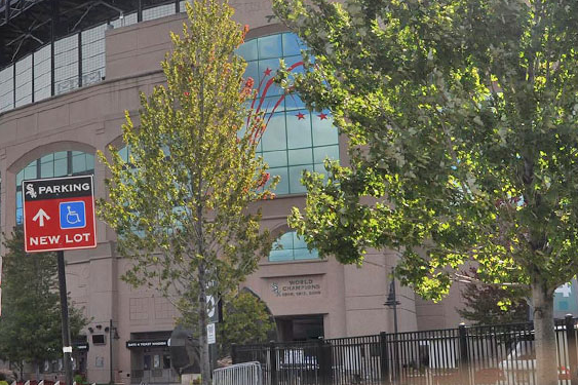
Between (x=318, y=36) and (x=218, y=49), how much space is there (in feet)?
36.1

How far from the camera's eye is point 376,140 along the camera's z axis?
10959 mm

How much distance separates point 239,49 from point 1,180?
2226cm

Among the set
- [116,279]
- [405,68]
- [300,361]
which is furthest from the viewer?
[116,279]

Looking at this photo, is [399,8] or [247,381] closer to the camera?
[399,8]

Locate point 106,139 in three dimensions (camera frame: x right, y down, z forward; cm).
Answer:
(-1186, -348, 6040)

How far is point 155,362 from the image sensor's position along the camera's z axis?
197 feet

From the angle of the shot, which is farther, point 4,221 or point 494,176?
point 4,221

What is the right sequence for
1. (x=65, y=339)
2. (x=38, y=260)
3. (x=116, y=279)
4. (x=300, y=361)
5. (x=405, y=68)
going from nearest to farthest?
(x=65, y=339) → (x=405, y=68) → (x=300, y=361) → (x=38, y=260) → (x=116, y=279)

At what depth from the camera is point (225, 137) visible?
21567mm

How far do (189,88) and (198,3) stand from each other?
2335 millimetres

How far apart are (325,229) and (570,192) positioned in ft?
11.8

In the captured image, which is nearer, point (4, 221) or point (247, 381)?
point (247, 381)

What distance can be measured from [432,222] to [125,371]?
167ft

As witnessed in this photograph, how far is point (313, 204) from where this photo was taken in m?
12.2

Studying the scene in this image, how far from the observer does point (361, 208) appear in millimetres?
11853

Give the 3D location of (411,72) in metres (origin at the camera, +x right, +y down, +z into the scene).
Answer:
(1.29, -1.29, 10.34)

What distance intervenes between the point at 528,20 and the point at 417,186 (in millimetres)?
1983

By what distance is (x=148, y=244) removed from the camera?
20708mm

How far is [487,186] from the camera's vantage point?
963cm

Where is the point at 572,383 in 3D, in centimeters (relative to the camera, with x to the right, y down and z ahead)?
(401, 273, 1411)

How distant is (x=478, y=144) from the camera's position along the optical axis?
932cm

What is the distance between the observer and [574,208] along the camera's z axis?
9.29 meters
